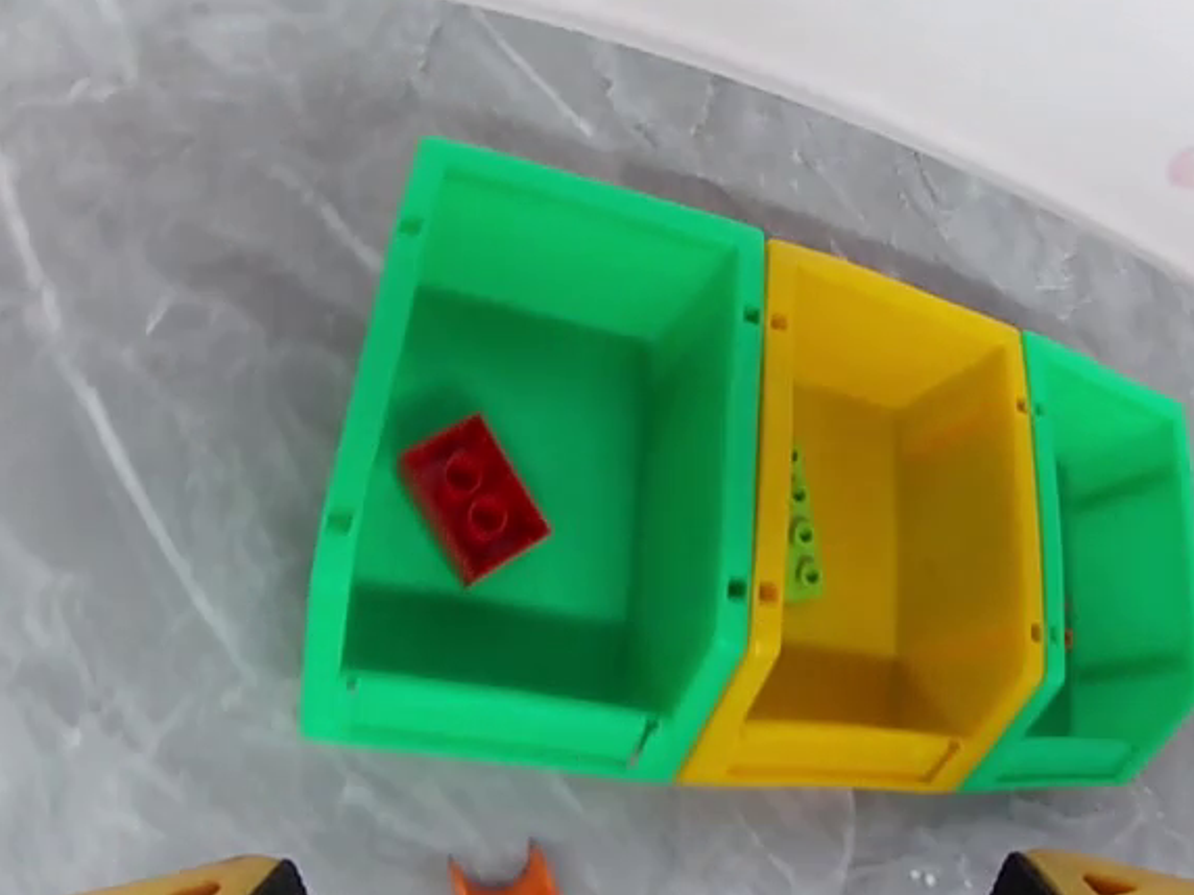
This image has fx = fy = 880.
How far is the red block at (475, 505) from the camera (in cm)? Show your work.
Actual size ~ 4.8 cm
Edges: (433, 436), (509, 559)
Apparent size = sqrt((509 - 433)**2 + (559 - 436)**2) = 145 px
Distance = focal length * actual size / apparent size = 880 * 4.8 / 145 = 29.1 cm
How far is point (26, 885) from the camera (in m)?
0.21
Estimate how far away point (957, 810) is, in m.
0.35
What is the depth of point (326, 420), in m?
0.29
